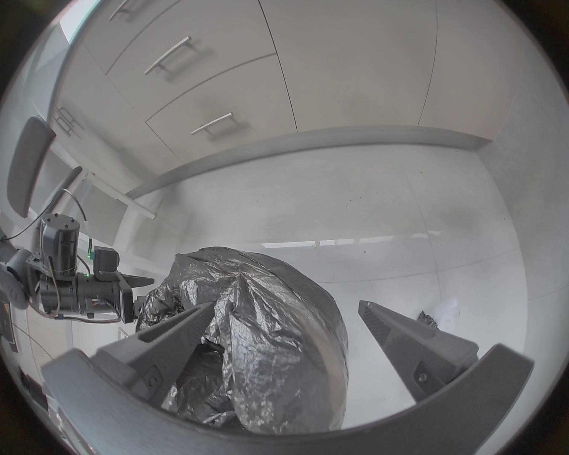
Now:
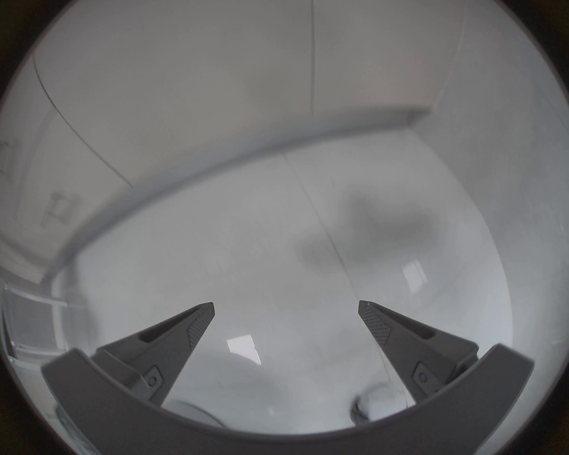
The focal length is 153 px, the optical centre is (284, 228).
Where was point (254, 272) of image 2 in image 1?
[373, 205]
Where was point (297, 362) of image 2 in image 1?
[391, 264]
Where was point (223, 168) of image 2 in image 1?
[350, 145]
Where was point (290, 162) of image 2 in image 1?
[396, 153]
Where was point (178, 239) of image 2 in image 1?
[317, 178]
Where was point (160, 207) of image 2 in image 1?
[298, 157]
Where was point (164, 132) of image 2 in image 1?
[341, 110]
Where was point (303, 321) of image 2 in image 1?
[399, 239]
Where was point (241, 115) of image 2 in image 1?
[383, 117]
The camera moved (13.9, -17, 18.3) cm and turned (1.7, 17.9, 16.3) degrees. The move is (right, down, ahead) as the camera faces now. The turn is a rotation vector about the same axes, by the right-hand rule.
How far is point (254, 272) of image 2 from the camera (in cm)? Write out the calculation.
Match in image 1: (373, 205)
Lens distortion: too large to triangulate
Depth by eye ≈ 25.0 cm
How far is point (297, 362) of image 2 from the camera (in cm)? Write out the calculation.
Match in image 1: (391, 264)
Lens distortion: too large to triangulate
Depth by eye ≈ 18.8 cm
